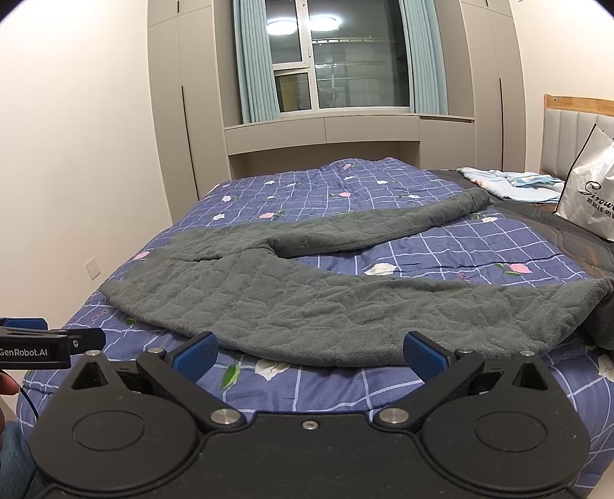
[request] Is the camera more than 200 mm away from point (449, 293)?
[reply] yes
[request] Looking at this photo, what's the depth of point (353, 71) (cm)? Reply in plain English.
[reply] The distance from the camera to point (353, 71) is 223.8 cm.
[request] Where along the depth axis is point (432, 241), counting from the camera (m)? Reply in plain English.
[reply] Point (432, 241) is at a depth of 0.529 m.
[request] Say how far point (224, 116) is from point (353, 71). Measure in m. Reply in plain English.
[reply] The segment joining point (224, 116) and point (353, 71) has a length of 1.341 m.
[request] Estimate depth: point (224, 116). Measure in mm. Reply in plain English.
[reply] From the lens, point (224, 116) is about 1784 mm away.
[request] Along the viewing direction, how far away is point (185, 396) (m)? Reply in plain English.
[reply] The distance from the camera to point (185, 396) is 0.062 m.
